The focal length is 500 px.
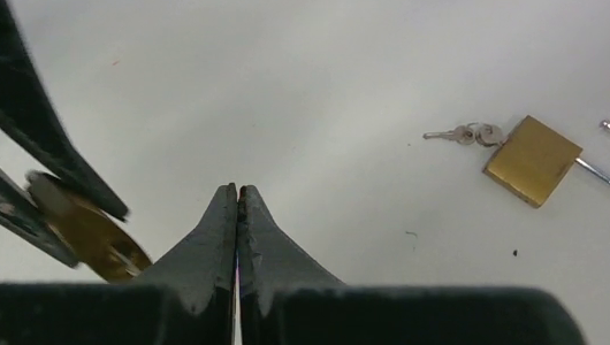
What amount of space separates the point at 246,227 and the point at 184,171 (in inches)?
13.82

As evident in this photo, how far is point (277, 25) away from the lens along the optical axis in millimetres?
511

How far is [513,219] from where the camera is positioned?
1.404 feet

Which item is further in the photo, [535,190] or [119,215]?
[535,190]

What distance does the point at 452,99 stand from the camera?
1.555 ft

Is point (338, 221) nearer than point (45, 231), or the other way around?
point (45, 231)

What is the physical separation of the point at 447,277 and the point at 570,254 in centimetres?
9.7

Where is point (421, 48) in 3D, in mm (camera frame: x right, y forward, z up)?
(113, 498, 122)

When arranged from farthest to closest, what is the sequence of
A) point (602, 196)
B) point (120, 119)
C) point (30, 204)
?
point (120, 119) → point (602, 196) → point (30, 204)

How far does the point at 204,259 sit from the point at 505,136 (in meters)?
0.420

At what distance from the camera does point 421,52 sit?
1.627 ft

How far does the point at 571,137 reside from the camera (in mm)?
458

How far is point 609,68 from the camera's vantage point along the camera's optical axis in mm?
487

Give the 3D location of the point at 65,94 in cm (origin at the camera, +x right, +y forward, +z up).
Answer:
(-24.5, 47.7, 7.9)

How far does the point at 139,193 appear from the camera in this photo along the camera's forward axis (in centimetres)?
43.4

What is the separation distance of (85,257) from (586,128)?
455 millimetres

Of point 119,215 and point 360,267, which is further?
point 360,267

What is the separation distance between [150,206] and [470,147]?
0.935 feet

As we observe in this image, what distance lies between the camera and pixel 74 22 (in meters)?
0.516

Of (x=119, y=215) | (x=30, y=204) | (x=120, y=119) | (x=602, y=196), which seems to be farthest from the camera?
(x=120, y=119)

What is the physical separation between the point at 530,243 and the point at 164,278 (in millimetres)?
397

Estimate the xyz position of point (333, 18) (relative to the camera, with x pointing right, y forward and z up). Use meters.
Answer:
(0.028, 0.514, 0.159)

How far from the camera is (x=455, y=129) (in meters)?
0.461
